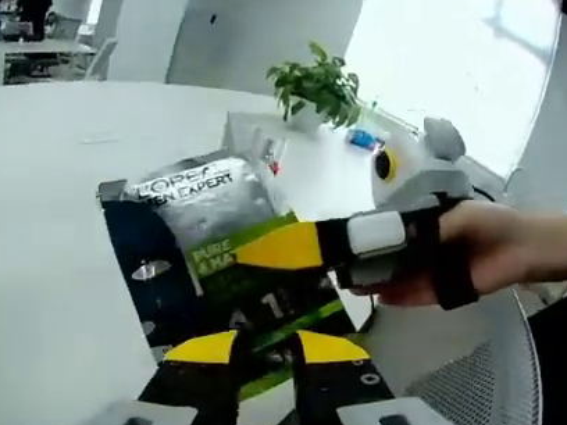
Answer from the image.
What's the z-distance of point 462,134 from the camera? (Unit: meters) around 2.047 m
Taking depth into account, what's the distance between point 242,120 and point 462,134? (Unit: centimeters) around 241.5 cm
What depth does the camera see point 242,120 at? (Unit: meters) around 0.259 m
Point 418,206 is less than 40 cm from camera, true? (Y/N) Y
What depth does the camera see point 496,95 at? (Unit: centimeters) around 178.9 cm
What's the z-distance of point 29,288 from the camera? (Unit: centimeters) around 20.6 cm
